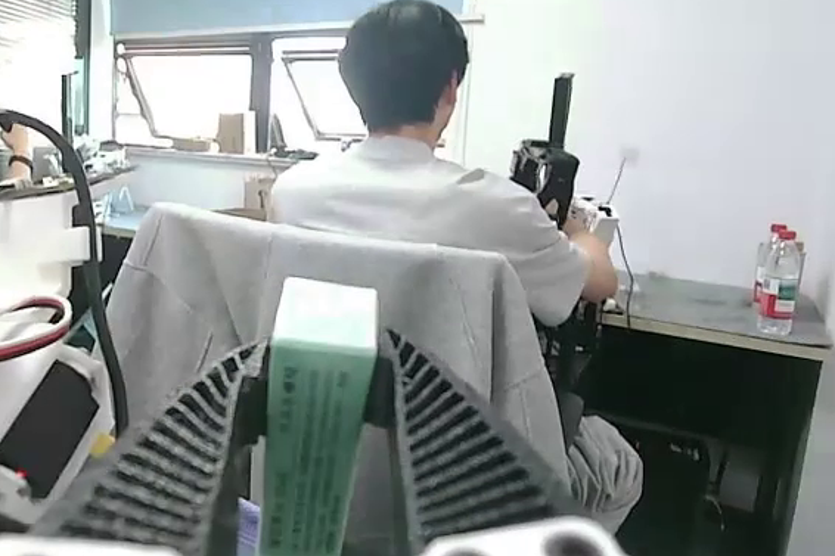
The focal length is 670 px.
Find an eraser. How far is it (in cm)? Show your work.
Pixel: (314, 426)
Edge pixels: (268, 429), (361, 434)
Size in the image = √((361 - 268)² + (434 - 429)²) = 93 px
True size ≈ 1.8 cm
Depth = focal length × true size / size in the image = 670 × 1.8 / 93 = 13.0 cm
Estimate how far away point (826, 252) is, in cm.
156.3
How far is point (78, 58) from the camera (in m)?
2.878
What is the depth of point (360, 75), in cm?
92.9
